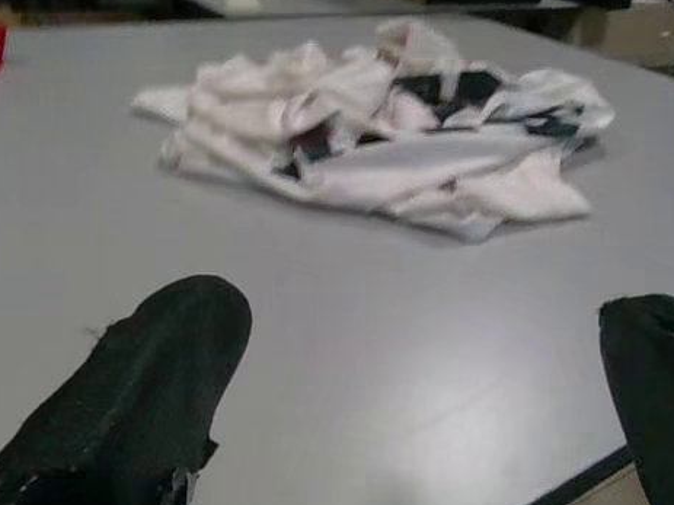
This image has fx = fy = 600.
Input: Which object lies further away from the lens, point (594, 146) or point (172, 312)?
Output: point (594, 146)
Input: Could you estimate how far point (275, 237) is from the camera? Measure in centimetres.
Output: roughly 32.2 cm
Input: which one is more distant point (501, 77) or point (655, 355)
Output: point (501, 77)
